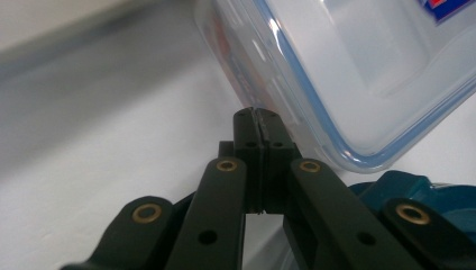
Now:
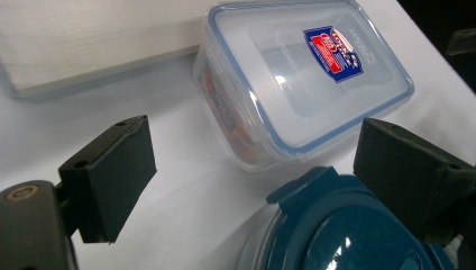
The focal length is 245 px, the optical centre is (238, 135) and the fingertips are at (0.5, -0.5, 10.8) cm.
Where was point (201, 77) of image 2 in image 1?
[208, 26]
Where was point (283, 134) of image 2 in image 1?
[348, 132]
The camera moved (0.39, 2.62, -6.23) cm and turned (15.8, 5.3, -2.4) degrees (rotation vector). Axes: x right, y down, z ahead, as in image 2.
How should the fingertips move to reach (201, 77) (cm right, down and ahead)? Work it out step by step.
Same point in image 1: (208, 26)
Lens distortion: small
With the camera's turn undone = (208, 26) rotated by (-15.8, -5.3, 2.4) degrees = (191, 97)
Disparity in y = 97 - 77 = 20 px
Pixels from centre = 97 - 135 = -38 px
Depth = (focal length × move down - pixels from centre × move ahead) / disparity = (245 × 2.62 - (-38) × (-6.23)) / 20 = (641.9 - 236.74) / 20 = 405.16 / 20 = 20.3 cm
Right of the camera = (x - centre x) × depth / focal length = (201 - 238) × 20.3 / 245 = -3.1 cm
Down from the camera = (y - centre y) × depth / focal length = (77 - 135) × 20.3 / 245 = -4.8 cm
Offset = (right, down, depth) - fingertips = (-3.1, -4.8, 20.3) - (0.5, -0.5, 10.8) = (-3.6, -4.3, 9.5) cm
Between the fingers? no
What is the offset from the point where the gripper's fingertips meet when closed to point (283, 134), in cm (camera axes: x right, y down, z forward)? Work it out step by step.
Same point in image 1: (348, 132)
Lens distortion: small
With the camera's turn undone = (348, 132) rotated by (-15.8, -5.3, 2.4) degrees = (324, 204)
Disparity in y = 204 - 134 = 70 px
Pixels from centre = 204 - 135 = 69 px
Depth = (focal length × move down - pixels from centre × move ahead) / disparity = (245 × 2.62 - 69 × (-6.23)) / 70 = (641.9 - (-429.87)) / 70 = 1071.77 / 70 = 15.3 cm
Right of the camera = (x - centre x) × depth / focal length = (283 - 238) × 15.3 / 245 = 2.8 cm
Down from the camera = (y - centre y) × depth / focal length = (134 - 135) × 15.3 / 245 = -0.1 cm
Offset = (right, down, depth) - fingertips = (2.8, -0.1, 15.3) - (0.5, -0.5, 10.8) = (2.3, 0.4, 4.5) cm
Between the fingers? no
